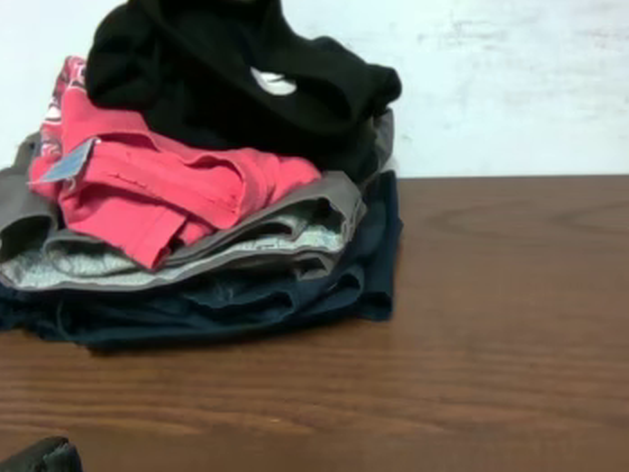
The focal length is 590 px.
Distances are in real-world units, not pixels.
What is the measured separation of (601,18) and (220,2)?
1.182 ft

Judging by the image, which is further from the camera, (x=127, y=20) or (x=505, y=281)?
(x=505, y=281)

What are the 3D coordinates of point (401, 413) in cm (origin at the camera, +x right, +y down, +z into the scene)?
(5.0, 10.1, 32.7)

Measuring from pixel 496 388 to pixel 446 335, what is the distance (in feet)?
0.18

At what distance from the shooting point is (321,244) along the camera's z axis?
0.35 metres

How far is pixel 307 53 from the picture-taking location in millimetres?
407

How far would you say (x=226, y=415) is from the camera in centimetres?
33.8

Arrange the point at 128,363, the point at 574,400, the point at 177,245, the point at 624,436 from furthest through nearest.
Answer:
the point at 128,363 > the point at 177,245 > the point at 574,400 > the point at 624,436

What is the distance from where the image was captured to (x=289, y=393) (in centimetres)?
34.8

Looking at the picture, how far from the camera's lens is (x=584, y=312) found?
15.49 inches

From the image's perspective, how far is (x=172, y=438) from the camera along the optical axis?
325mm

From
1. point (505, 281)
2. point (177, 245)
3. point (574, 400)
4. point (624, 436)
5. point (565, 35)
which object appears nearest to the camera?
point (624, 436)

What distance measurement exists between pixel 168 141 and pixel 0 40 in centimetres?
31.9

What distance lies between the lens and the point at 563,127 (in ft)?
1.89

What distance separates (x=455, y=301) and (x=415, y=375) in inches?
3.30

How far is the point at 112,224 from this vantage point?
0.35 m

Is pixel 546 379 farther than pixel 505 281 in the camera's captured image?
No

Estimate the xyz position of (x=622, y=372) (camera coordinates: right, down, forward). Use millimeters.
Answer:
(188, 83, 339)

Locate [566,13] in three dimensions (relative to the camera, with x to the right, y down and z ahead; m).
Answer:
(0.232, -0.204, 0.527)

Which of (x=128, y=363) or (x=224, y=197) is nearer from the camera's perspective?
(x=224, y=197)

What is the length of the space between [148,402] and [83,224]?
0.364 feet

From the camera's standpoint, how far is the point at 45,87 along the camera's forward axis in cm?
61.2

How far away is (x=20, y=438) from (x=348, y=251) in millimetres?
220
